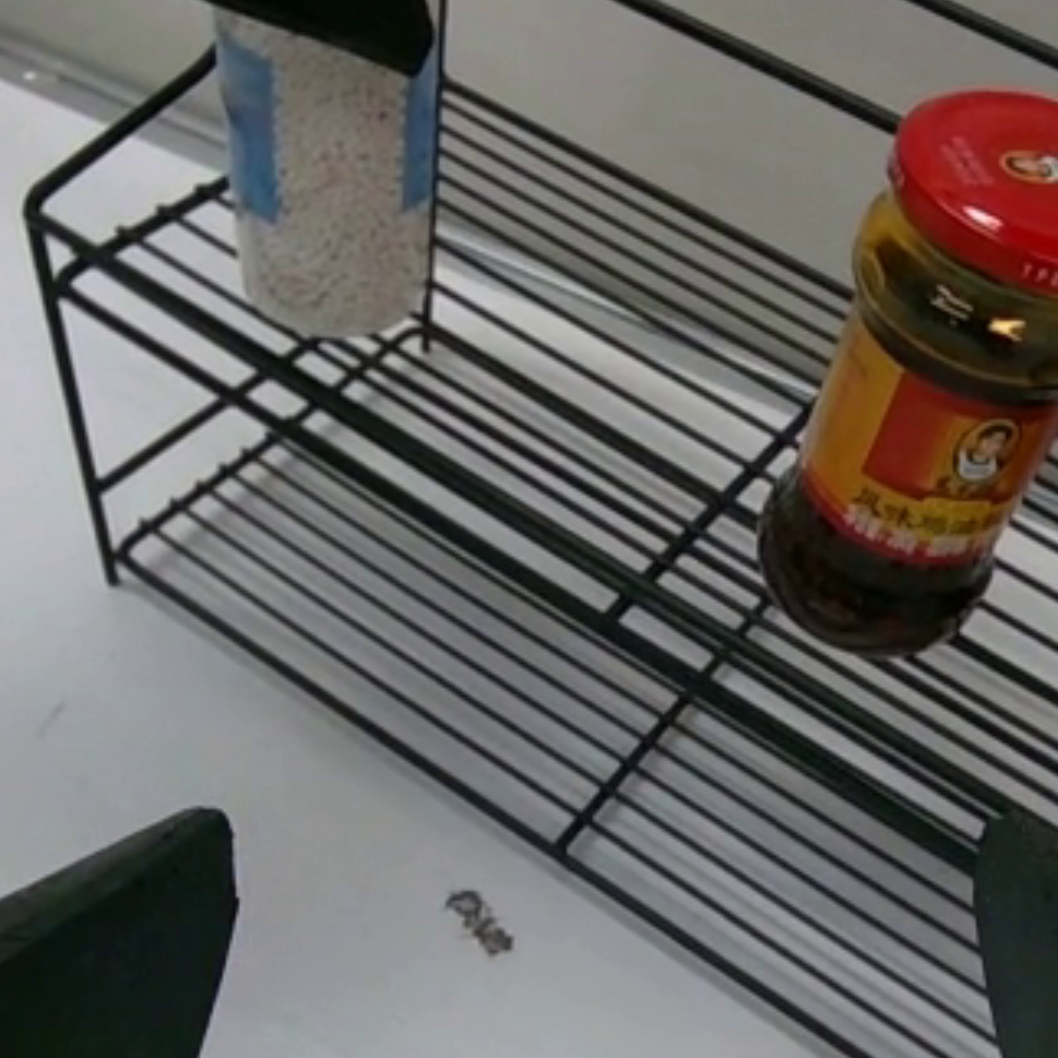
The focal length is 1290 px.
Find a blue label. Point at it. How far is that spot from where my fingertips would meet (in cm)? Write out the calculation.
Where the fingertips would meet: pixel (596, 844), depth ≈ 14.9 cm
Blue label: pixel (244, 73), depth ≈ 33.9 cm
Ahead = object depth − fingertip depth = 33.9 − 14.9 = 19.0 cm
Right of the fingertips ≈ -10.1 cm
Down from the fingertips ≈ -18.0 cm
Straight-line distance = √(ahead² + right² + down²) = √(19.0² + (-10.1)² + (-18.0)²) = 28.1 cm
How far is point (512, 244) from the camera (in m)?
0.662
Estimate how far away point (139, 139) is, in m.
0.688
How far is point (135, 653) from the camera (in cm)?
48.9
